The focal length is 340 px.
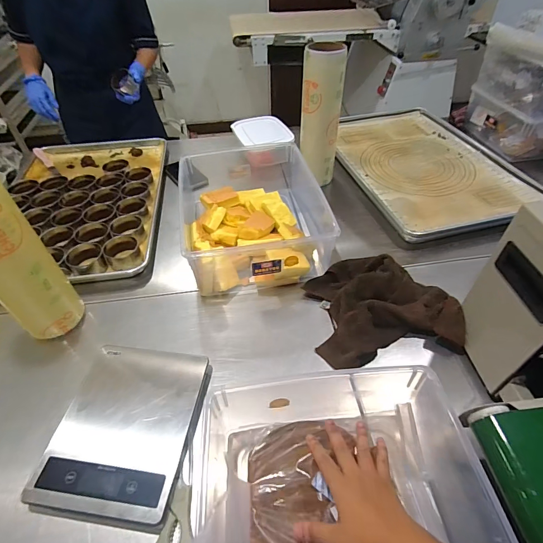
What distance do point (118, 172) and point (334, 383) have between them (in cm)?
77.4

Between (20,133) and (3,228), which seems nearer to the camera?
(3,228)

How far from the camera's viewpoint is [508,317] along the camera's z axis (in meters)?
0.459

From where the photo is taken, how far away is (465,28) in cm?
166.8

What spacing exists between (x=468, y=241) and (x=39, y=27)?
53.93 inches

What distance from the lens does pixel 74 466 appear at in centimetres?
44.7

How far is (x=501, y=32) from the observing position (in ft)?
2.917

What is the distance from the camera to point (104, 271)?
71.5 centimetres

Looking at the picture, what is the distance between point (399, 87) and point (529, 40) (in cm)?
110.7

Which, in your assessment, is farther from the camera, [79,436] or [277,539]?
[79,436]

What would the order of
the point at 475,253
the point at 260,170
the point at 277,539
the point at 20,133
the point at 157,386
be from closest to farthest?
the point at 277,539
the point at 157,386
the point at 475,253
the point at 260,170
the point at 20,133

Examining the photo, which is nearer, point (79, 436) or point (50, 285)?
point (79, 436)

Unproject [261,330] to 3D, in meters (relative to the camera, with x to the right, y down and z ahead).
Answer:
(-0.018, 0.107, 0.614)

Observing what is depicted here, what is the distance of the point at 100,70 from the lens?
3.921ft

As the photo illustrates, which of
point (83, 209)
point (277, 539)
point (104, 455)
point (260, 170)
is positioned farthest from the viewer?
point (260, 170)

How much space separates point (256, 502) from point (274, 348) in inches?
9.05

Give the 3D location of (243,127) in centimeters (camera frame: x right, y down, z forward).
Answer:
(-8.5, -43.5, 103.4)

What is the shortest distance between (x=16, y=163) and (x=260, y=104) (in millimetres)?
2051

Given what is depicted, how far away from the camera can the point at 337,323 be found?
24.12 inches

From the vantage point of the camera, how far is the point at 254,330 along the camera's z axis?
613 mm

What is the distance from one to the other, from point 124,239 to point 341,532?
0.629 meters

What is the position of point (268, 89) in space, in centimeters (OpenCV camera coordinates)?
(-1.9, -135.9, 254.9)

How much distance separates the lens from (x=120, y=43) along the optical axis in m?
1.158
